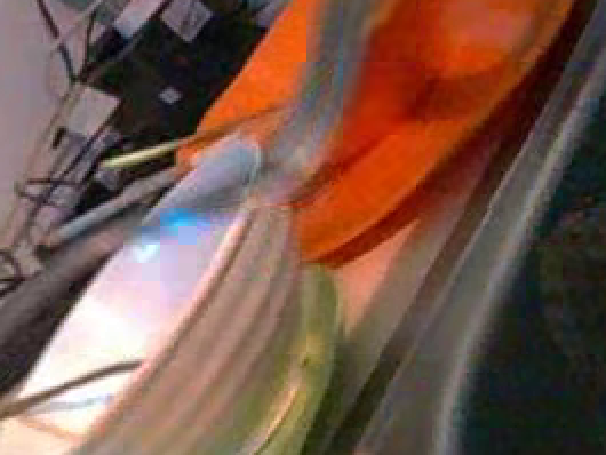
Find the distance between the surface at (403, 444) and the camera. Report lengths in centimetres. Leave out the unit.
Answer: 27.4
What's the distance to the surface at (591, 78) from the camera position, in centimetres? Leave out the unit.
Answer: 34.8
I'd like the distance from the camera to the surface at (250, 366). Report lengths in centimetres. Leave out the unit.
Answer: 29.5
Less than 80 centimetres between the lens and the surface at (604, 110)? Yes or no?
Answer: Yes
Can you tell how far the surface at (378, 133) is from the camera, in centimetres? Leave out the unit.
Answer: 44.1
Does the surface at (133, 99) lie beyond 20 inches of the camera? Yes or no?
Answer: Yes
